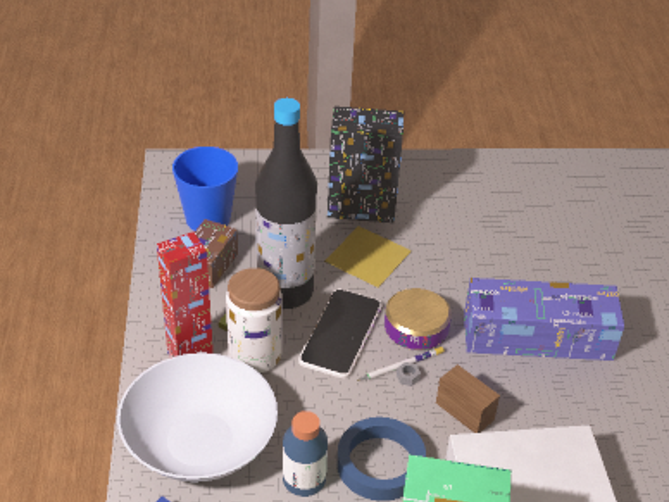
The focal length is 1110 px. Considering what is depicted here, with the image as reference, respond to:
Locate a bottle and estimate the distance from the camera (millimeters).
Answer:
(287, 209), 1350 millimeters

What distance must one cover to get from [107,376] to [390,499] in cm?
136.1

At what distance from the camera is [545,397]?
1.38 m

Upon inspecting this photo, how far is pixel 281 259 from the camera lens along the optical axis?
140.8cm

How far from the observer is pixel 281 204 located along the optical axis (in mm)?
1345

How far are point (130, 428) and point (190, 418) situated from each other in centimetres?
8.2

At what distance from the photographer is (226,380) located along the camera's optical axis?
1339mm

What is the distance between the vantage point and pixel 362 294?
4.906 feet

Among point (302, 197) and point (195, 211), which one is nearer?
point (302, 197)

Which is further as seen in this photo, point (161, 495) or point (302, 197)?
point (302, 197)

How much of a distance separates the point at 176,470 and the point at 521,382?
443mm

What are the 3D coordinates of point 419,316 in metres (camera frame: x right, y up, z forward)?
(0.109, -0.084, 1.421)

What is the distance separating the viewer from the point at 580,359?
142.4 cm

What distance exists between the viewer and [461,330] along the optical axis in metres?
1.45

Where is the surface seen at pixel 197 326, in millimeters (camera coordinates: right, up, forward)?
(-166, -92, 1345)

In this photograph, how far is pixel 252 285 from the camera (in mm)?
1319

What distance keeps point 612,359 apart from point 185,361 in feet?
1.78
